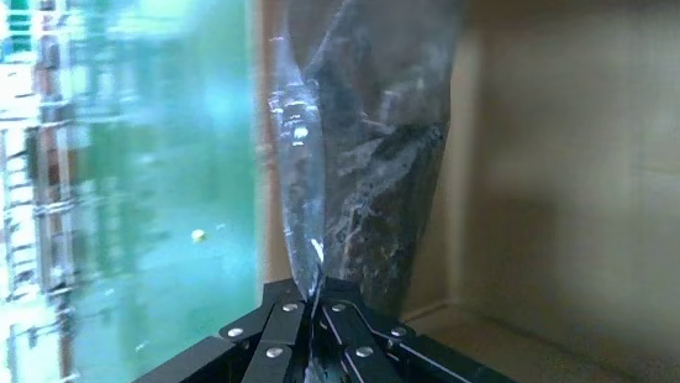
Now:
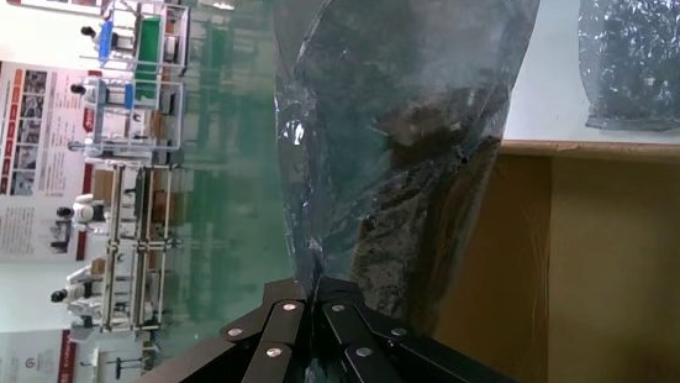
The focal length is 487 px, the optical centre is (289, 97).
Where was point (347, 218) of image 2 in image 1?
moved
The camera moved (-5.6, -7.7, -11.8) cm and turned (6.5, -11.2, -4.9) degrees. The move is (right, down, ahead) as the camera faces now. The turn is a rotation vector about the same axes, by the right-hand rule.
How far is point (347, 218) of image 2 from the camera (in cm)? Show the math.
In image 1: it moved, so can't triangulate
Depth ≈ 16.0 cm
